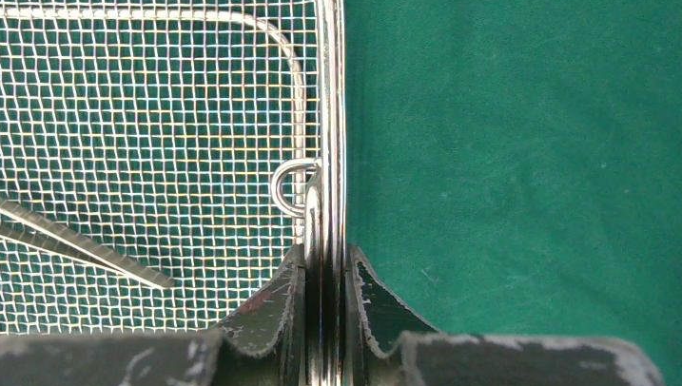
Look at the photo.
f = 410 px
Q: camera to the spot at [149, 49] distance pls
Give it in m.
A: Around 0.171m.
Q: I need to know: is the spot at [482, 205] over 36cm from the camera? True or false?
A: False.
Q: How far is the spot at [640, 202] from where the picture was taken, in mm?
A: Roughly 190mm.
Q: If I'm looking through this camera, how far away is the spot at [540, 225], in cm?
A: Close to 19.1cm.
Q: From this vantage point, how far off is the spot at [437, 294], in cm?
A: Maybe 19.6cm.
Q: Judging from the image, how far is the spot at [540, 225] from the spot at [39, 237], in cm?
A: I'd say 23.1cm.
